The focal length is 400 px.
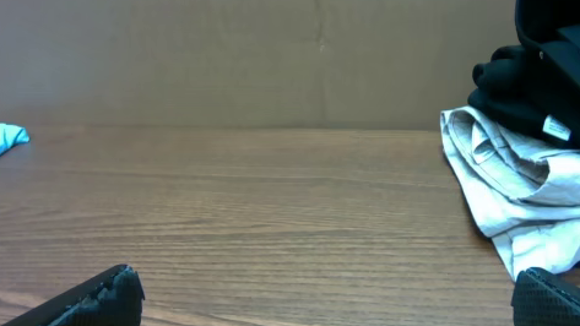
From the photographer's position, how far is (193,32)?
60.8cm

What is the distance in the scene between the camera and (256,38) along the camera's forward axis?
593 millimetres

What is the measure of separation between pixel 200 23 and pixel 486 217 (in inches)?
18.70

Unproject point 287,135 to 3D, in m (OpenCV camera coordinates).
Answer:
(-0.003, -0.044, 0.635)

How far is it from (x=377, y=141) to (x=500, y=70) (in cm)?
22.3

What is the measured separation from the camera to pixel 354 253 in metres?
0.379

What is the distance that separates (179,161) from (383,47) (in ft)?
1.106

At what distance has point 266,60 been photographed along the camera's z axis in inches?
23.97

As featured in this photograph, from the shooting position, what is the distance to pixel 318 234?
16.10 inches

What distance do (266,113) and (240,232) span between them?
278 mm

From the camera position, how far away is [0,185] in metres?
0.569

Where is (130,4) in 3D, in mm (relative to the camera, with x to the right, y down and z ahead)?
(-237, -238, 604)

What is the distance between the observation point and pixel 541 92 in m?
0.348

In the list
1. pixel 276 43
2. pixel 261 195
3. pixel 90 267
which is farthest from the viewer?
pixel 276 43

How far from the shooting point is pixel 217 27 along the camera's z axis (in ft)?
1.954

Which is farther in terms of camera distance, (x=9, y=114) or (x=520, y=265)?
(x=9, y=114)

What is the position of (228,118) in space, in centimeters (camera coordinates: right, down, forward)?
(-10.1, -7.6, 67.6)

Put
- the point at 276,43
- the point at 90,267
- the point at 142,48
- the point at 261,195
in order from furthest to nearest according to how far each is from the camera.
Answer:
the point at 142,48 → the point at 276,43 → the point at 261,195 → the point at 90,267

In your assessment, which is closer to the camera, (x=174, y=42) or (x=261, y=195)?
(x=261, y=195)

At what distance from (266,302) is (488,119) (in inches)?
12.05

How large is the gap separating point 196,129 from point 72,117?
0.241 m

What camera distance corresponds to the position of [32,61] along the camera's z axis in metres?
0.700
